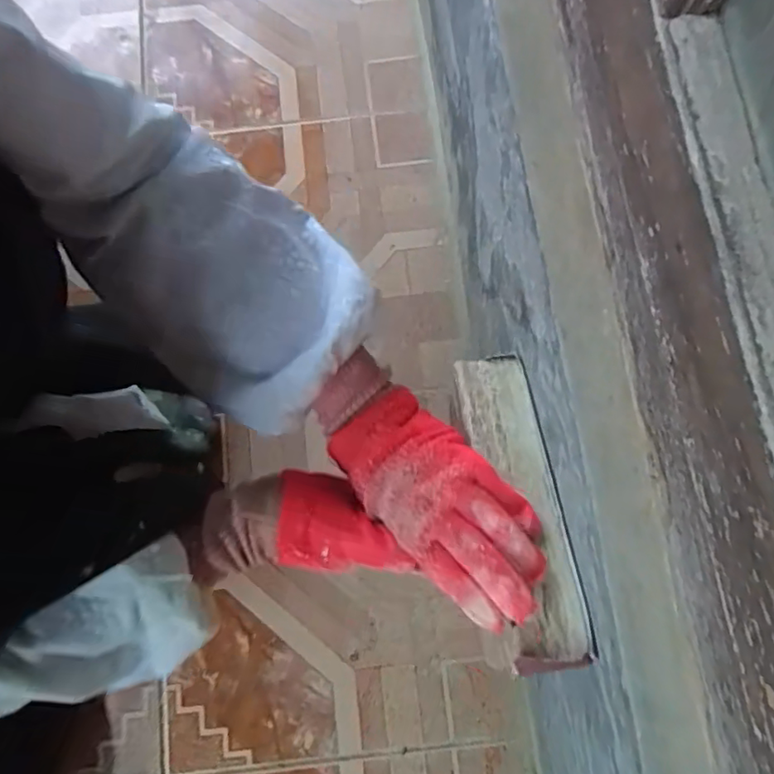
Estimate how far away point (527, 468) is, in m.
0.332
